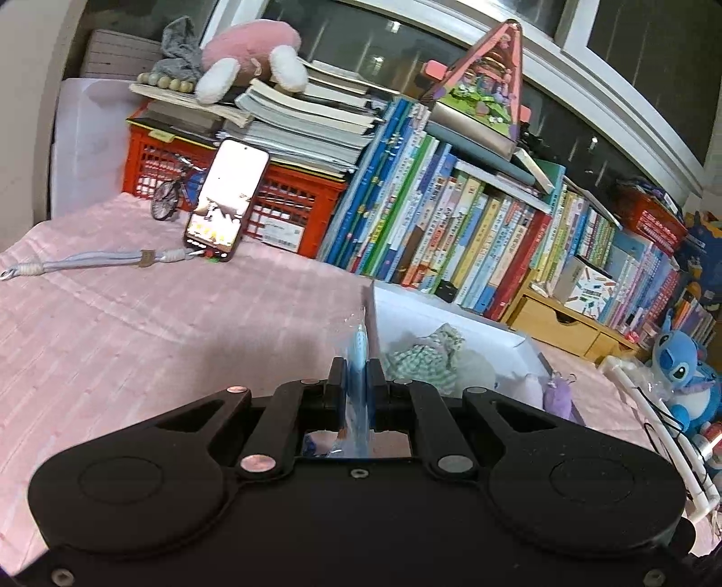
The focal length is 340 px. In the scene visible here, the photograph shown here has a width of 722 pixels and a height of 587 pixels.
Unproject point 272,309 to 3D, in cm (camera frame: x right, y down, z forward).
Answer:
(-9.8, 2.7, 37.5)

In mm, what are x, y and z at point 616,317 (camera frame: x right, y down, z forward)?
(588, 74, 603)

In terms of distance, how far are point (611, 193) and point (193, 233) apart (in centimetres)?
92.2

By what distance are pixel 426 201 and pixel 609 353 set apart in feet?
1.856

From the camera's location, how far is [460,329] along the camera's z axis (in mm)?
505

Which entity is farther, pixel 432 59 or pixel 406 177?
pixel 432 59

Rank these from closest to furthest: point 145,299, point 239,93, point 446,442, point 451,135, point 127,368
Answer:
1. point 446,442
2. point 127,368
3. point 145,299
4. point 239,93
5. point 451,135

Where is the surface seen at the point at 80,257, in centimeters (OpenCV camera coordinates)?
(-30.8, -3.0, 27.8)

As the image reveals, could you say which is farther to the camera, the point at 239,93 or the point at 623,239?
the point at 623,239

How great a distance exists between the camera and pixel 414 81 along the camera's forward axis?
66.8 cm

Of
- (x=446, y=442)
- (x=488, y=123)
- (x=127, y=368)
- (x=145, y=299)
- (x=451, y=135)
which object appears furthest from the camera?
(x=488, y=123)

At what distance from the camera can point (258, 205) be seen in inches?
19.22

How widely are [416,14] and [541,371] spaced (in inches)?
28.06

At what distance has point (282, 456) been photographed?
0.061 meters

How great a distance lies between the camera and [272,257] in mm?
474

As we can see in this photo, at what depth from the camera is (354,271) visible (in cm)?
56.8

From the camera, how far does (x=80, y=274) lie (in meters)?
0.275

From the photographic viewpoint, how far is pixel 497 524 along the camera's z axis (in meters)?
0.042

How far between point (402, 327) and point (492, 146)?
1.110 feet

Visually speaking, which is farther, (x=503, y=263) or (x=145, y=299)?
(x=503, y=263)

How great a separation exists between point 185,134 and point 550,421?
1.726 feet

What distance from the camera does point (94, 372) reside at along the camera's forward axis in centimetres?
20.0

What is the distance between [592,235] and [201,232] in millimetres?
727
